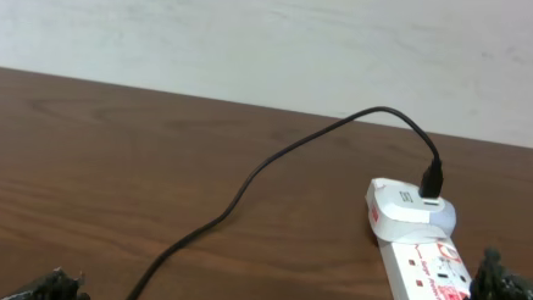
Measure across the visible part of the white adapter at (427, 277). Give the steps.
Actual span ≈ 5.9 cm
Edges: (392, 288), (463, 267)
Span in the image = √((463 − 392)² + (288 − 267)²) = 74 px
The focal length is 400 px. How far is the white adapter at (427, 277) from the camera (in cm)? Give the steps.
Depth = focal length × actual span ÷ span in the image = 400 × 5.9 ÷ 74 = 31.9 cm
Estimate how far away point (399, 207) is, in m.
0.335
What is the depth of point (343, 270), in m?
0.336
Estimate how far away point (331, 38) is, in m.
0.565
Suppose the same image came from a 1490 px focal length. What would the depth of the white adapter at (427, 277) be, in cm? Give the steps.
Depth = focal length × actual span ÷ span in the image = 1490 × 5.9 ÷ 74 = 118.8 cm
